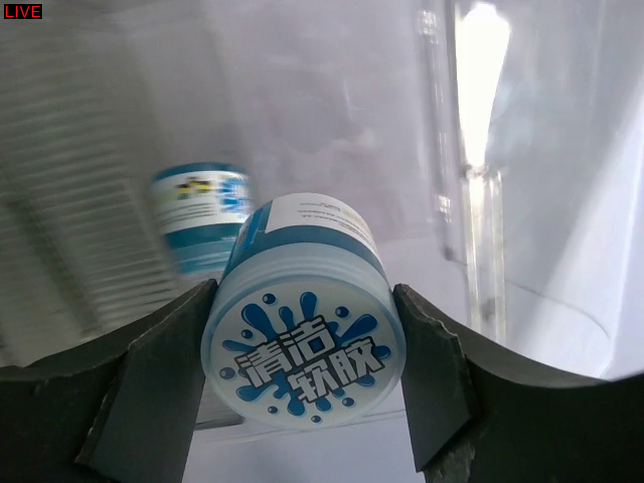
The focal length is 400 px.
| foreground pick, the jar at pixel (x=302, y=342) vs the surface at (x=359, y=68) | The jar at pixel (x=302, y=342). |
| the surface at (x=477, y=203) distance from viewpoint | 36.7 cm. |
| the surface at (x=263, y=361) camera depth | 11.9 cm. |
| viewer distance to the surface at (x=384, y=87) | 32.2 cm. |
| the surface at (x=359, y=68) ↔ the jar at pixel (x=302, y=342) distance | 26.4 cm. |
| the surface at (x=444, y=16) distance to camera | 31.6 cm. |
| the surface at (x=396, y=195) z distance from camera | 35.4 cm. |
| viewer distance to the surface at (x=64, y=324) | 32.2 cm. |
